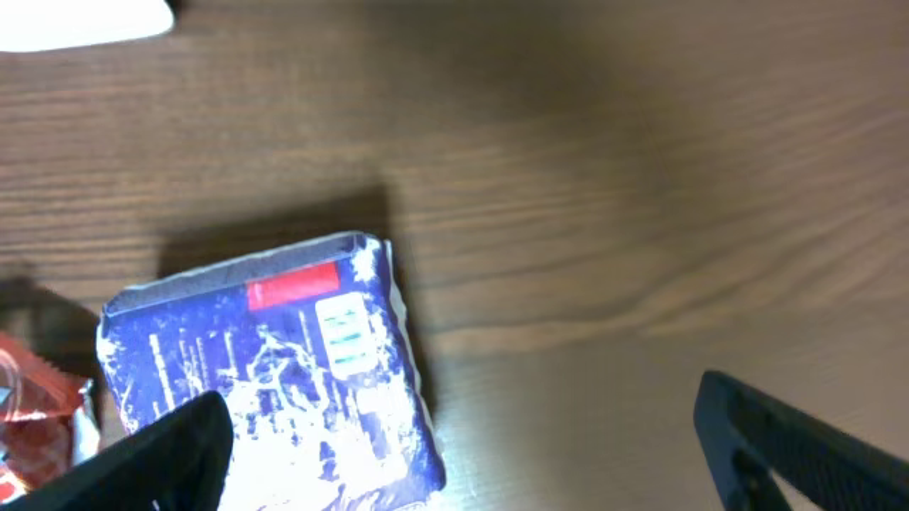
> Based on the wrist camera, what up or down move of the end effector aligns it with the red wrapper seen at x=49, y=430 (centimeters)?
Down 9.6cm
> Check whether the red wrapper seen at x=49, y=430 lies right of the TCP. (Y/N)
N
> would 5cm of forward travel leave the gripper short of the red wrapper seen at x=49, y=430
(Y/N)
Y
